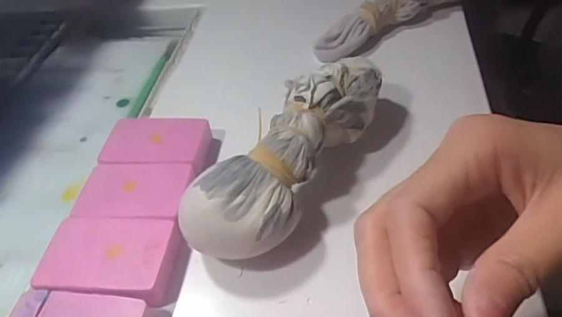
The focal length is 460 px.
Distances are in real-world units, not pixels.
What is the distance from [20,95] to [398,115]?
0.314 meters

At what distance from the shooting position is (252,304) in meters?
0.244

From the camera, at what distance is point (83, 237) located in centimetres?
26.5

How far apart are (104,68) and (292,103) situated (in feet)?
0.685

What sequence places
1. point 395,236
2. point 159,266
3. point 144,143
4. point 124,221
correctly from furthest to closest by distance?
point 144,143
point 124,221
point 159,266
point 395,236

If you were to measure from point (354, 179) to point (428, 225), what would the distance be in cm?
15.0

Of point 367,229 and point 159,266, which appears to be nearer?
point 367,229

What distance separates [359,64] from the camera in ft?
1.014

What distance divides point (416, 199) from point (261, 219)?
0.103 meters

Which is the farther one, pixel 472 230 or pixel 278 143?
pixel 278 143

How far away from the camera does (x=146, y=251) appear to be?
0.252 m

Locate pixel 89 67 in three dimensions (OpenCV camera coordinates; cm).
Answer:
(-16.9, -8.0, 40.8)

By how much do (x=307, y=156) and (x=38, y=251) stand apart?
0.167 metres

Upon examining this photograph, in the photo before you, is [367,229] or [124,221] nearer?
[367,229]

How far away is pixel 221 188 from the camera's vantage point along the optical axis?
0.240 metres

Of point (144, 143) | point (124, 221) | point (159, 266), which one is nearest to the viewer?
point (159, 266)

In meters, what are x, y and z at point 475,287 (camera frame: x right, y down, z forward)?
(0.060, 0.040, 0.144)

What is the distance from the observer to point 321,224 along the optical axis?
274 millimetres

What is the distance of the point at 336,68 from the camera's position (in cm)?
29.9

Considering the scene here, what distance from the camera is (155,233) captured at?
259 millimetres

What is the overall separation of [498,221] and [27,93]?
38.0 cm

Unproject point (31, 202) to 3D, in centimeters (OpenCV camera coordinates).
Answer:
(-16.3, 2.9, 30.3)

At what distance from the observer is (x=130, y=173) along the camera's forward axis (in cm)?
29.7
